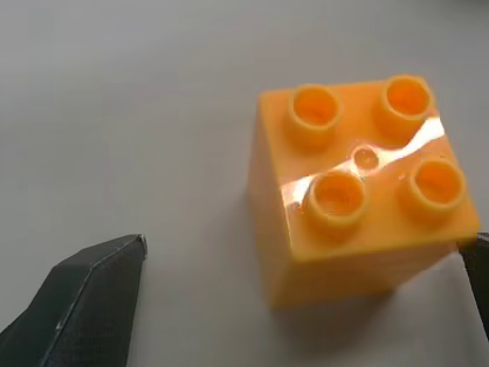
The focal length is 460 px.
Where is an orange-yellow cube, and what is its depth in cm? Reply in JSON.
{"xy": [360, 201], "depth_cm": 7.4}
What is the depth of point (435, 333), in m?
0.10
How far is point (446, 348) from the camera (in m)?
0.10
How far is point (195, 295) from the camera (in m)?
0.10
